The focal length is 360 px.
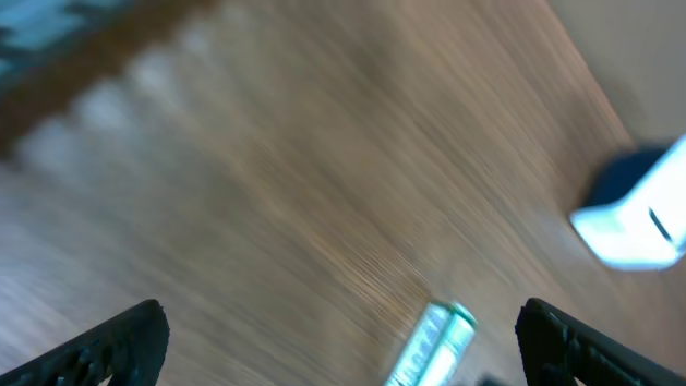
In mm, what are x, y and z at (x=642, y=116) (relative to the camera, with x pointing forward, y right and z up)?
(426, 366, 94)

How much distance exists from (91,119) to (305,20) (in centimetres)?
16.2

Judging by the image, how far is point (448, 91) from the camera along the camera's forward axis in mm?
326

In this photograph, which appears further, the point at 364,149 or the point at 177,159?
the point at 364,149

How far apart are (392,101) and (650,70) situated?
1.036ft

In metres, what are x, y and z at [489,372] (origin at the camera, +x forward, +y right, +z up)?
(0.328, 0.137, -0.168)

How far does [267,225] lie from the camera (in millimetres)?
249

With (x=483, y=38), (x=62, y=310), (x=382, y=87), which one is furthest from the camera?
(x=483, y=38)

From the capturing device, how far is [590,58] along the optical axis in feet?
1.35

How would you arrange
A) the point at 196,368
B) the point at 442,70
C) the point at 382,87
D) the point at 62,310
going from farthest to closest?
the point at 442,70 > the point at 382,87 > the point at 196,368 > the point at 62,310

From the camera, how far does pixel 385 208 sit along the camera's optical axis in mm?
290

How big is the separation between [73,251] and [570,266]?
449 millimetres

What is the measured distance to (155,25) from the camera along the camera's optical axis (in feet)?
0.74

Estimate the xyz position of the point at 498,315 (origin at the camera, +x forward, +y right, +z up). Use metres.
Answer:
(0.337, 0.150, -0.118)

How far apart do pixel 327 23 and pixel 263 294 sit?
0.691 ft

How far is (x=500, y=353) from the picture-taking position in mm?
335

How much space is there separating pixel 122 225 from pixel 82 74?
0.09m

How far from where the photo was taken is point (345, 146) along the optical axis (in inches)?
10.93

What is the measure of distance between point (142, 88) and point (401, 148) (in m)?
0.20

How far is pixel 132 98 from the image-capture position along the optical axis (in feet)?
0.71

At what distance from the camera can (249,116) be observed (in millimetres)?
248

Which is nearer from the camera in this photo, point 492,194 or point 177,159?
point 177,159

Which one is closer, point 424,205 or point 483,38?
point 424,205
